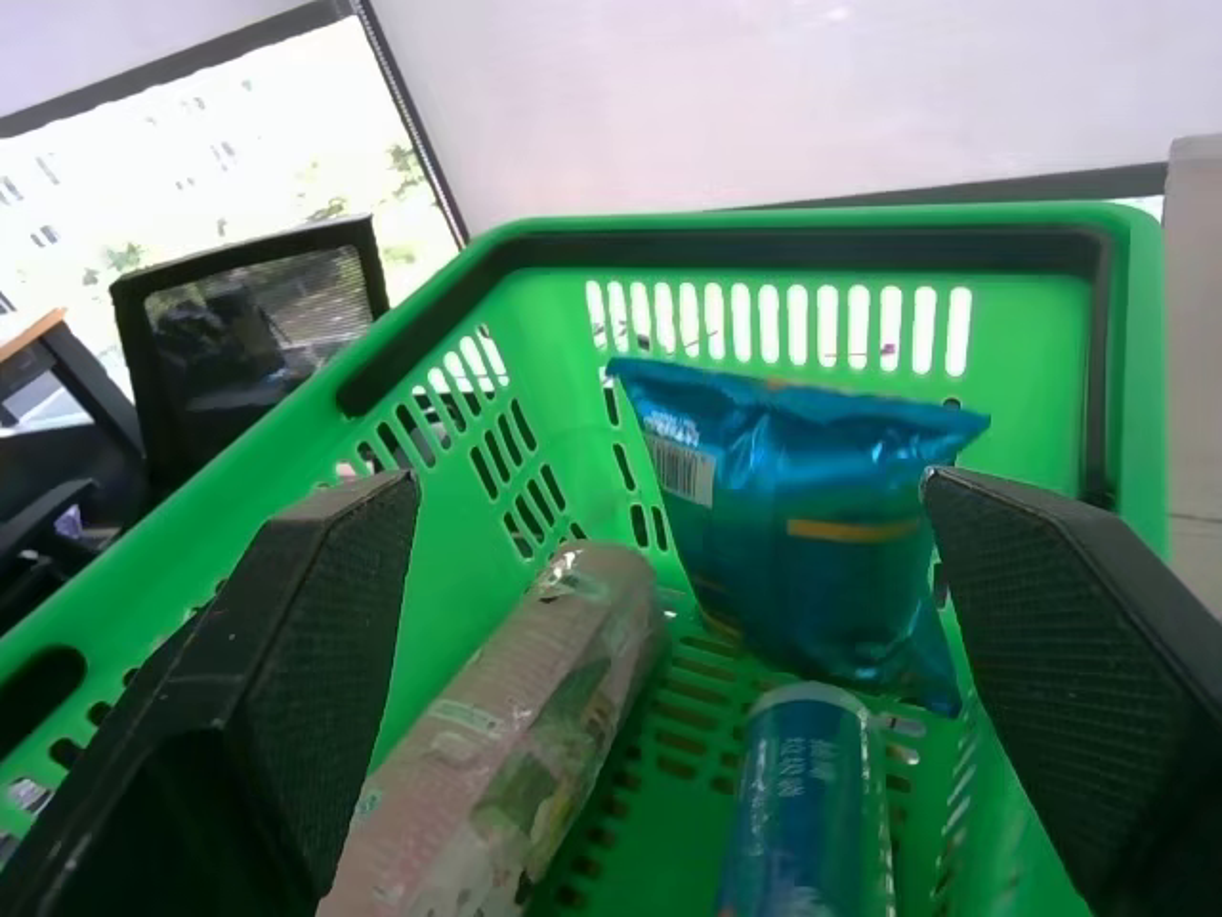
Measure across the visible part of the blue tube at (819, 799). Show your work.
Physical size ≈ 4.9 cm
Edges: (737, 799), (884, 799)
Size in pixels = 884 − 737 = 147 px
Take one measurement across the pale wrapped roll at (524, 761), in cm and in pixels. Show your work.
Physical size ≈ 7.1 cm
Edges: (428, 707), (586, 796)
Size in pixels = √((586 − 428)² + (796 − 707)²) = 181 px
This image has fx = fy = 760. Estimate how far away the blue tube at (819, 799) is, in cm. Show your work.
Depth = focal length × physical size / size in pixels = 760 × 4.9 / 147 = 25.3 cm
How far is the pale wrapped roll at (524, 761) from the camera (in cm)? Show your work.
Depth = focal length × physical size / size in pixels = 760 × 7.1 / 181 = 29.8 cm
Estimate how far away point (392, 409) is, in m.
0.323
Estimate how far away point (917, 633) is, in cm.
29.1
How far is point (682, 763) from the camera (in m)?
0.322
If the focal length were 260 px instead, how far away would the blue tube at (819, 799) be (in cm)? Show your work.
Depth = focal length × physical size / size in pixels = 260 × 4.9 / 147 = 8.7 cm
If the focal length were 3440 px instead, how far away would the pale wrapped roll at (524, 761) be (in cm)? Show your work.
Depth = focal length × physical size / size in pixels = 3440 × 7.1 / 181 = 134.9 cm
